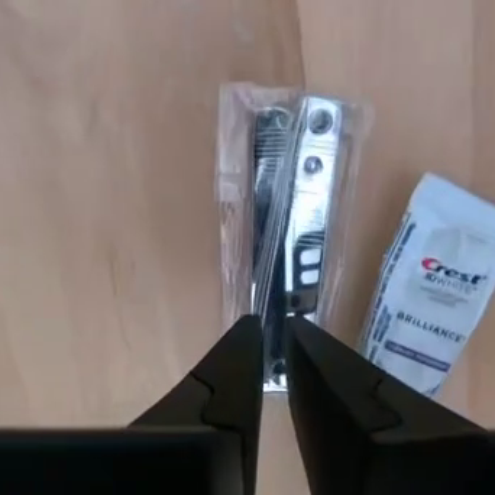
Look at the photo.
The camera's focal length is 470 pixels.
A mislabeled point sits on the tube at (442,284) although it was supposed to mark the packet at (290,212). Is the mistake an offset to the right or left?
Right
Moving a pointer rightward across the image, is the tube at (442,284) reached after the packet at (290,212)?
Yes
